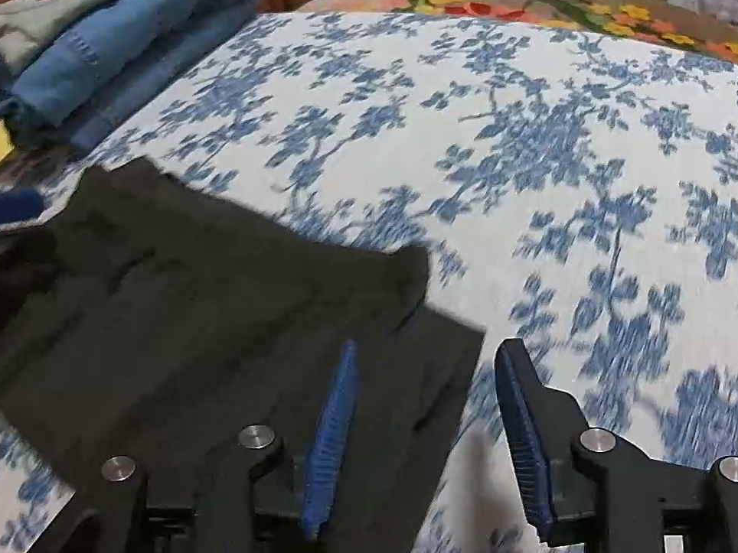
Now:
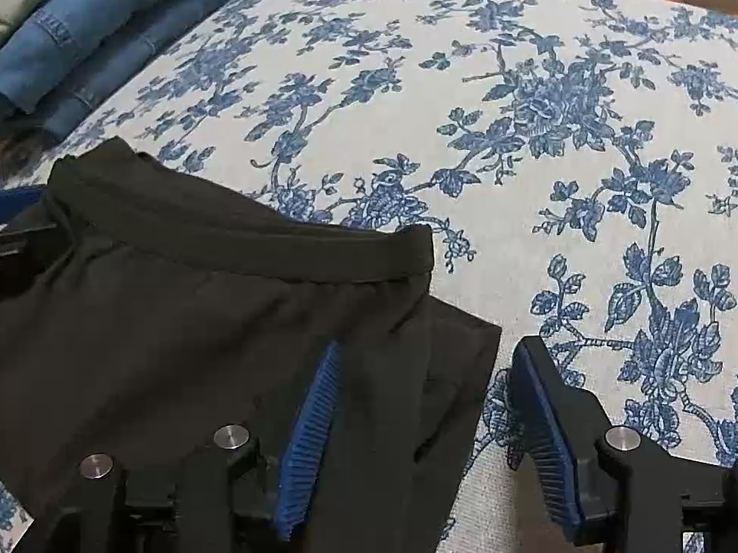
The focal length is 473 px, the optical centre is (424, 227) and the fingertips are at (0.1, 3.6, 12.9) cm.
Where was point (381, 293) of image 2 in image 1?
[385, 303]
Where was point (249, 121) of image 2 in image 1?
[269, 148]
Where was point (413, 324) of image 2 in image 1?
[413, 327]
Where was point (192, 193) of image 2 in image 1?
[218, 212]
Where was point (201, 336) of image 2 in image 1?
[225, 339]
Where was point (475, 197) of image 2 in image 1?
[466, 224]
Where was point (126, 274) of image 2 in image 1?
[157, 280]
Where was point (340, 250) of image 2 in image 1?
[350, 267]
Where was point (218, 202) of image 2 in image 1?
[242, 222]
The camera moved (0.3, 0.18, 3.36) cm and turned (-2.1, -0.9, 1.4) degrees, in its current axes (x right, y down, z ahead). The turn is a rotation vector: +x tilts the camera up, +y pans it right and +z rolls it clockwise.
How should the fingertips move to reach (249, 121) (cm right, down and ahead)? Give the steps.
Match in image 1: (269, 148)
Lens distortion: too large to triangulate
Depth ≈ 22.6 cm
Right of the camera ≈ -8.9 cm
Down from the camera ≈ -5.5 cm
Offset = (right, down, depth) - fingertips = (-8.9, -5.5, 22.6) - (0.1, 3.6, 12.9) = (-9.0, -9.1, 9.7) cm
Between the fingers? no
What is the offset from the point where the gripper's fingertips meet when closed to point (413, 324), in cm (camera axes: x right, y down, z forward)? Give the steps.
Match in image 1: (413, 327)
Lens distortion: small
Corrected for the turn = (413, 327) rotated by (2.1, 0.9, -1.4) degrees = (423, 309)
Shift in y = 309 - 324 = -15 px
Pixels from centre = 309 - 227 = 82 px
Depth = (focal length · move down - pixels from centre · move ahead) / shift = (473 · 0.18 - 82 · 3.36) / (-15) = (85.14 - 275.52) / (-15) = -190.38 / (-15) = 12.7 cm
Right of the camera = (x - centre x) · depth / focal length = (413 - 424) · 12.7 / 473 = -0.3 cm
Down from the camera = (y - centre y) · depth / focal length = (324 - 227) · 12.7 / 473 = 2.6 cm
Offset = (right, down, depth) - fingertips = (-0.3, 2.6, 12.7) - (0.1, 3.6, 12.9) = (-0.4, -1.0, -0.2) cm
Between the fingers? maybe
